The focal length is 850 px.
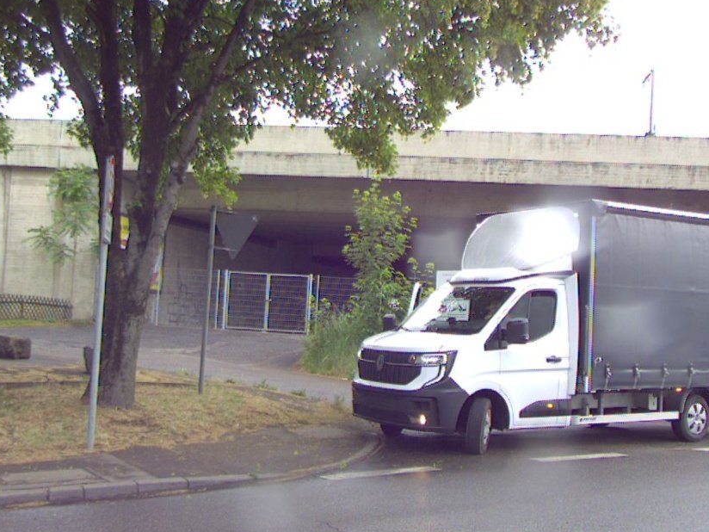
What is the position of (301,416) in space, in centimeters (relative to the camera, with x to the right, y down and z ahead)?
(-77, 207, 1199)

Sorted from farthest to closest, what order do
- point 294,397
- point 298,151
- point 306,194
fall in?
point 306,194
point 298,151
point 294,397

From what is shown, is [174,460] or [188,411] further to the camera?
[188,411]

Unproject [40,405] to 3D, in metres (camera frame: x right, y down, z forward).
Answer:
(-3.98, 1.69, 10.39)

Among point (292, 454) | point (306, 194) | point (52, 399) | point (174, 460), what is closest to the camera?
point (174, 460)

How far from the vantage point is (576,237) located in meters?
11.7

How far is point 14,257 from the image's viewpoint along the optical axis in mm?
31645

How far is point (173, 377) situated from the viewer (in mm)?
13396

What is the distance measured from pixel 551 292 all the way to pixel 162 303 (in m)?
26.3

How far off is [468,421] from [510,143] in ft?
69.6

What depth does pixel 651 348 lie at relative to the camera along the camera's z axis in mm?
12353

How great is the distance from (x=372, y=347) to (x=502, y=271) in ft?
6.61

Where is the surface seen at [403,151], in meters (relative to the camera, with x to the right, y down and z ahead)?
(1.69, -3.89, 30.68)

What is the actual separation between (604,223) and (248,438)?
557 centimetres

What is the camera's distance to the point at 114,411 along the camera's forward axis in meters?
10.5

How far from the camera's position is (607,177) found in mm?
30279

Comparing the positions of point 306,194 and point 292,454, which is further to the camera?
point 306,194

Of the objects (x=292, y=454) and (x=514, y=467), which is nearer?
(x=292, y=454)

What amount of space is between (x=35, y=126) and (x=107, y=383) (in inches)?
929

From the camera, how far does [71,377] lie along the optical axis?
12.2m

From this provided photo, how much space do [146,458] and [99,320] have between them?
3.02 meters

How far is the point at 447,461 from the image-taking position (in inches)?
379

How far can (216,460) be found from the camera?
8.67 m
